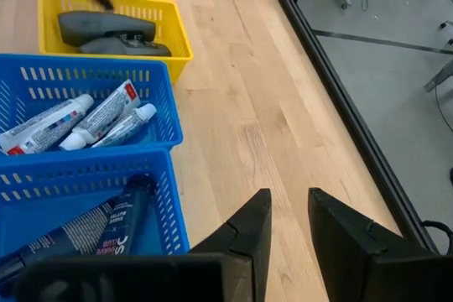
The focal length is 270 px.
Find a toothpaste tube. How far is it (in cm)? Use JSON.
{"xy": [129, 125], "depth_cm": 29.1}
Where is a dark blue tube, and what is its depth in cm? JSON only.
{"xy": [135, 200], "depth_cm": 24.6}
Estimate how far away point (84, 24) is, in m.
0.32
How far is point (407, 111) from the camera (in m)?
2.22
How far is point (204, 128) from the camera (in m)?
0.36
